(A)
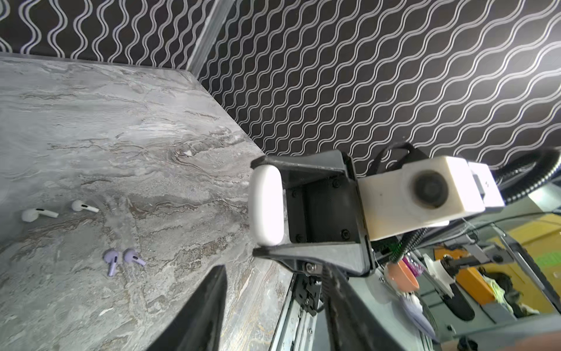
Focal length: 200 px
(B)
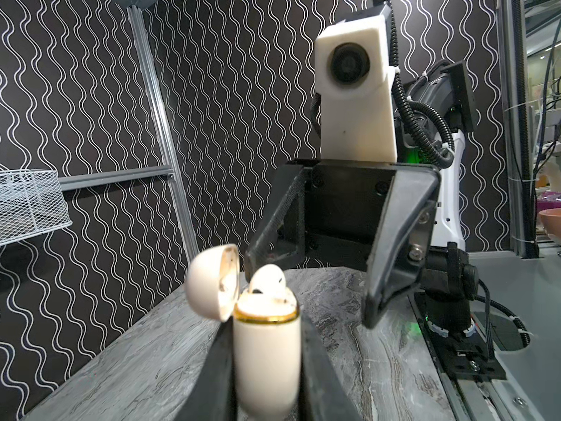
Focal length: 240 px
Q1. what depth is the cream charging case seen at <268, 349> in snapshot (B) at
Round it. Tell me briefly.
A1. Somewhere near 7 centimetres.

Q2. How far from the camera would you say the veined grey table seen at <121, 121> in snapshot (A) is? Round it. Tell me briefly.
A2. Estimated at 44 centimetres.

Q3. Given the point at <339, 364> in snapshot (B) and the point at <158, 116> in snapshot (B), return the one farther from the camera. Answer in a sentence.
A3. I'd go with the point at <158, 116> in snapshot (B).

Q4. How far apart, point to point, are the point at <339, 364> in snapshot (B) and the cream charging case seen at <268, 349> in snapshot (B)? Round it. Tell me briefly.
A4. Just about 43 centimetres.

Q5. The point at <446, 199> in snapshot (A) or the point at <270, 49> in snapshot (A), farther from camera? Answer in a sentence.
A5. The point at <270, 49> in snapshot (A) is farther.

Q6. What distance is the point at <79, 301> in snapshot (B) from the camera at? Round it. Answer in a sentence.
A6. Its depth is about 58 centimetres.

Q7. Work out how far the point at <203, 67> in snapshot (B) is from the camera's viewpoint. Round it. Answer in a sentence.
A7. That's 78 centimetres.

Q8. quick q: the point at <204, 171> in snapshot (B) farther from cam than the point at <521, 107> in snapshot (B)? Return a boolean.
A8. True

